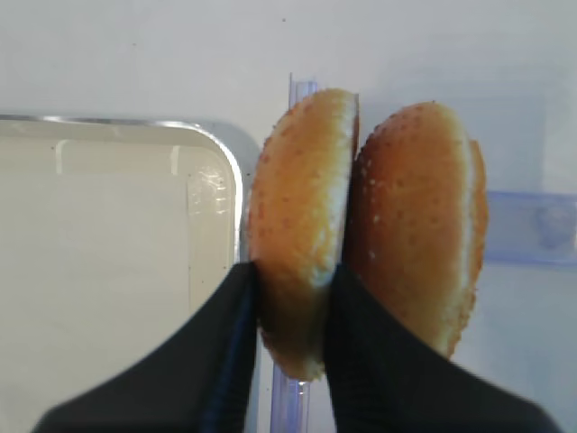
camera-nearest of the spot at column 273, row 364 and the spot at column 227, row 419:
The spot at column 227, row 419
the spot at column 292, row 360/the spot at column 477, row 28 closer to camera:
The spot at column 292, row 360
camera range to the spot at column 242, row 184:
208 mm
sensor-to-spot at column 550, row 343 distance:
209 mm
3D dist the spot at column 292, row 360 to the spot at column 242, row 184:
110 mm
